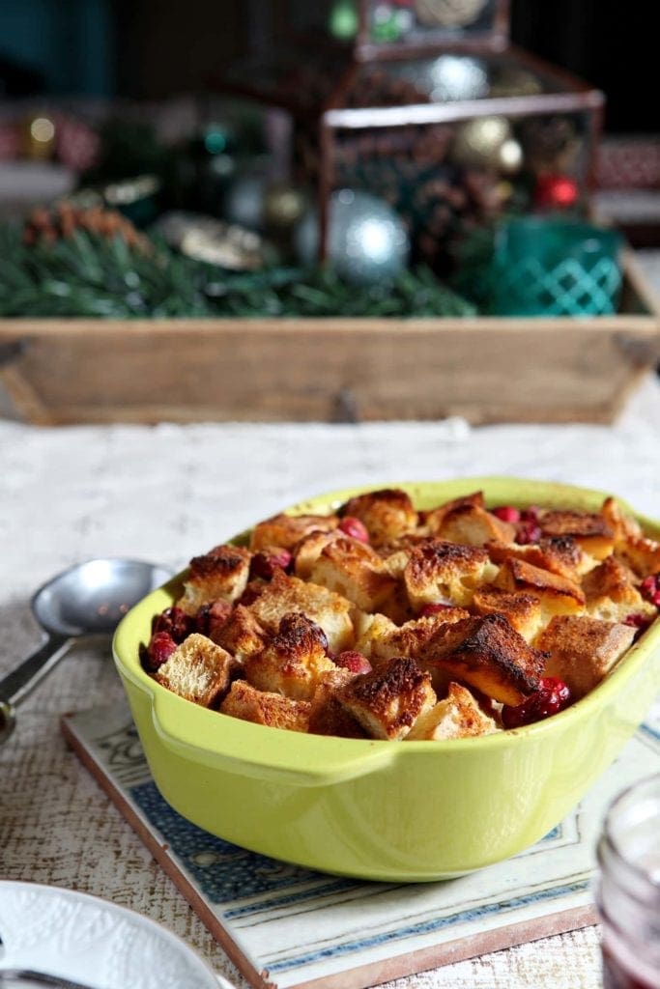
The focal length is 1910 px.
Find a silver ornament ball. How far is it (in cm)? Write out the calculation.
Position in the image: (358, 238)
Edges: (299, 224), (409, 250)
Apparent size = √((409 - 299)² + (250 - 224)²) = 113 px
Physical size ≈ 7.0 cm
Distance = focal length · physical size / apparent size = 1910 · 7.0 / 113 = 118.3 cm
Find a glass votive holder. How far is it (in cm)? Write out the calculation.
Position in the image: (555, 268)
Edges: (491, 270), (620, 268)
Apparent size = √((620 - 491)² + (270 - 268)²) = 129 px
Physical size ≈ 7.8 cm
Distance = focal length · physical size / apparent size = 1910 · 7.8 / 129 = 115.5 cm
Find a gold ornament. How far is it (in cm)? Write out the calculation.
Position in the image: (213, 240)
Edges: (157, 222), (264, 258)
Apparent size = √((264 - 157)² + (258 - 222)²) = 113 px
Physical size ≈ 7.4 cm
Distance = focal length · physical size / apparent size = 1910 · 7.4 / 113 = 125.1 cm
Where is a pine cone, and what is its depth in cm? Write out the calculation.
Position in the image: (80, 220)
Edges: (26, 221), (146, 238)
Apparent size = √((146 - 26)² + (238 - 221)²) = 121 px
Physical size ≈ 7.7 cm
Distance = focal length · physical size / apparent size = 1910 · 7.7 / 121 = 121.5 cm
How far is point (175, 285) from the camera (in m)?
1.156
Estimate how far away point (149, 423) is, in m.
1.138
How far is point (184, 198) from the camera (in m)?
1.408
